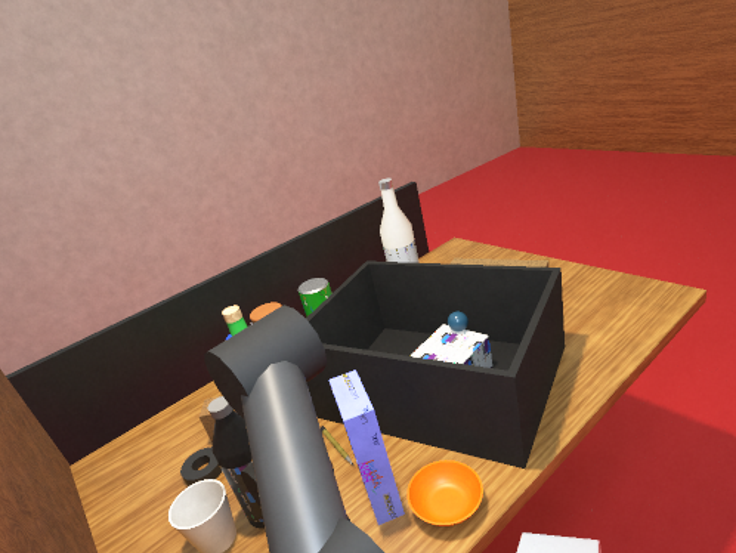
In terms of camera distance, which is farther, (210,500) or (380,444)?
(210,500)

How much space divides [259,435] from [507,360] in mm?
641

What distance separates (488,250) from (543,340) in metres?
0.626

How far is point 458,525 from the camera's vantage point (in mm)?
639

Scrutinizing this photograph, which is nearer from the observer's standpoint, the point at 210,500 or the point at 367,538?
the point at 367,538

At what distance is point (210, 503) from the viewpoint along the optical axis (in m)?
0.722

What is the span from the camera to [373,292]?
3.473 ft

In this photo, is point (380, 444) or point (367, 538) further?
point (380, 444)

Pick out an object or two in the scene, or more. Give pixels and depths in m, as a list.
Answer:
- box (367, 445): 0.608 m
- cup (200, 507): 0.718 m
- bowl (445, 493): 0.684 m

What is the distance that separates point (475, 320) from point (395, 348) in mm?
180

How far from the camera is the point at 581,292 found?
106.2 centimetres

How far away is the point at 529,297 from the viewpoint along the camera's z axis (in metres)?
0.884

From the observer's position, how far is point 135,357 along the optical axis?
1.108 m

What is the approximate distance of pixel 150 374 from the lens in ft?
3.729

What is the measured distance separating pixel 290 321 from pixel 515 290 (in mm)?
565

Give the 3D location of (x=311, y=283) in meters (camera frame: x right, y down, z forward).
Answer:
(-0.135, 0.017, 1.161)

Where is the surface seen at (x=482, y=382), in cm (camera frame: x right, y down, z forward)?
(15.5, 14.3, 65.1)

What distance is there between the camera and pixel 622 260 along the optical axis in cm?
245.4
